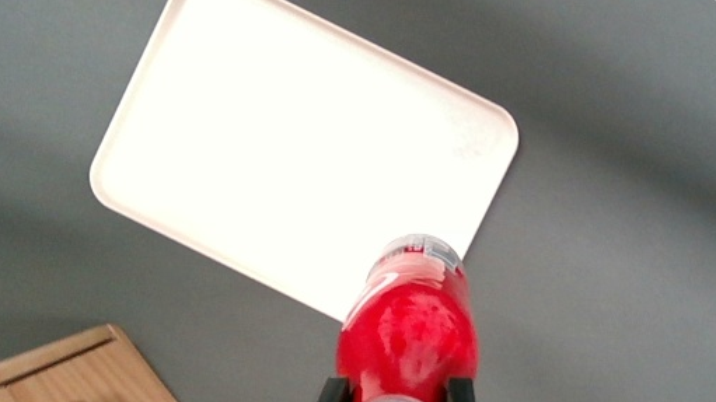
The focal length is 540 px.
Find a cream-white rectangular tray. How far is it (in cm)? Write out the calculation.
Location: (272, 142)
Opposite edges: (135, 74), (471, 238)
Size in pixels = √((471 − 135)² + (238 − 74)²) = 374 px
Physical size ≈ 38.2 cm
Distance = focal length × physical size ÷ size in pixels = 540 × 38.2 ÷ 374 = 55.2 cm
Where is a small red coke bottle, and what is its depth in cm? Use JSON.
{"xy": [407, 338], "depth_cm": 16.0}
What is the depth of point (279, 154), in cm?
55.2
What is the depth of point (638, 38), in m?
0.555
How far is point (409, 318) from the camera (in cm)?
16.7
